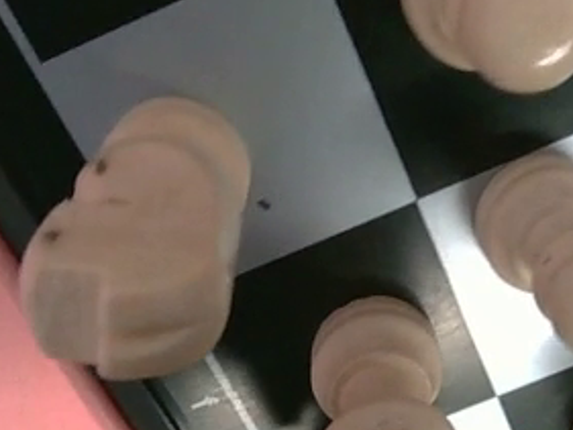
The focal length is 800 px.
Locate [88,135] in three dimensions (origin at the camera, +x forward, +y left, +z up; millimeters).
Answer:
(93, 22, 9)

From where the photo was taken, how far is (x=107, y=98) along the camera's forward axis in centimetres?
9.1

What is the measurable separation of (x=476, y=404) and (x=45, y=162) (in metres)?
0.064

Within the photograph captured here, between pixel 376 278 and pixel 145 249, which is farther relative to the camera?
pixel 376 278

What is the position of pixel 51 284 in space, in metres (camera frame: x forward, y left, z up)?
(0.060, 0.017, -0.005)

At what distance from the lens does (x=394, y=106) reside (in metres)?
0.092

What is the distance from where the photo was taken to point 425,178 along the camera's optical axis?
95 millimetres

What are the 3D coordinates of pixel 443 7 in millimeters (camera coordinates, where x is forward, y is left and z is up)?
(72, -14, 19)

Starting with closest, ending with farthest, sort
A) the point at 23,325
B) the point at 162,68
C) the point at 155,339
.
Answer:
the point at 155,339 < the point at 162,68 < the point at 23,325

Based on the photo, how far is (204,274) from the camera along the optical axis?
62 mm

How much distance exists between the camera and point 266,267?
0.325ft

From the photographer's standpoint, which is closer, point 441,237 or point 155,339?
point 155,339

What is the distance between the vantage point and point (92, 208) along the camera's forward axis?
0.067 meters

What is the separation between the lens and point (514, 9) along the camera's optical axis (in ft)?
0.202

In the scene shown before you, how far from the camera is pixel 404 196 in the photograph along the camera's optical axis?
9.6 centimetres

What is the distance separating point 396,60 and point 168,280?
43 mm

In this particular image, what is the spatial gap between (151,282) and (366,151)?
4.1cm

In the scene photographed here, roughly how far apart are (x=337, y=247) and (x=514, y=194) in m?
0.022

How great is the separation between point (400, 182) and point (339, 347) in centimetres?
2.1

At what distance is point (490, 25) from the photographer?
0.063 meters

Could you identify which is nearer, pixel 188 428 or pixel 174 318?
pixel 174 318

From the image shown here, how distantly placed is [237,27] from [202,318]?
1.54 inches

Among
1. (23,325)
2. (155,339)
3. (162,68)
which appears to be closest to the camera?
(155,339)
